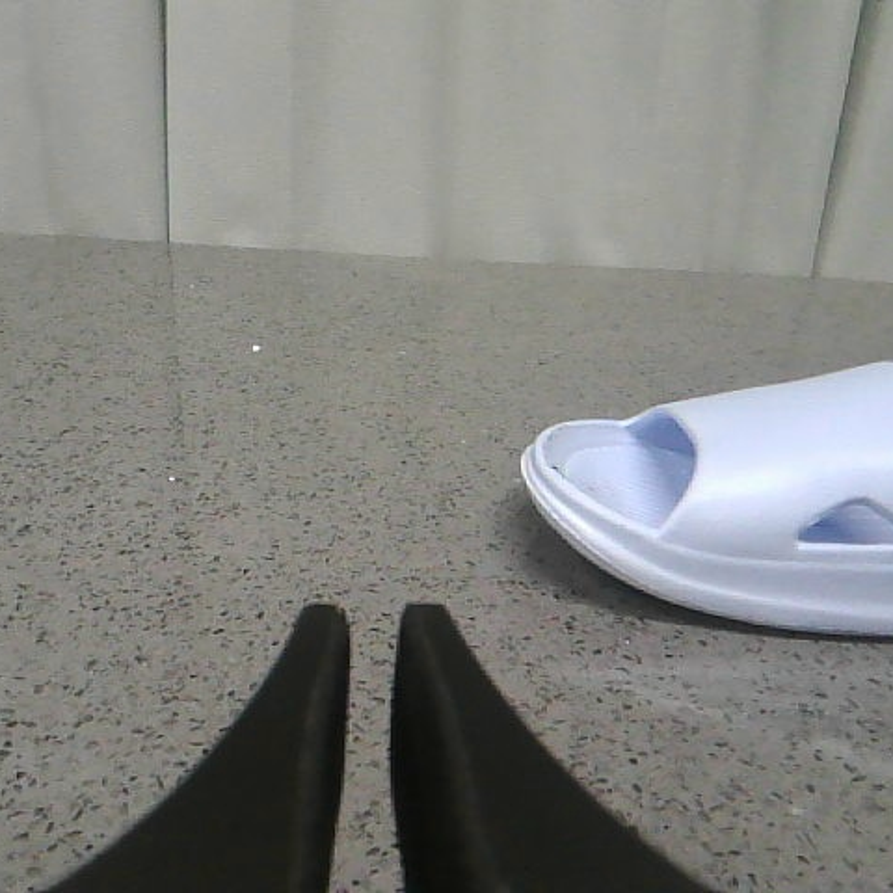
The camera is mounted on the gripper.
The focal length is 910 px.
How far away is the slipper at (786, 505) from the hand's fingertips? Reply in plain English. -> 7.1 inches from the fingertips.
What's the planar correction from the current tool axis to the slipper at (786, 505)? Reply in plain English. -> Move the gripper 4.5 inches to the right and 1.7 inches down.
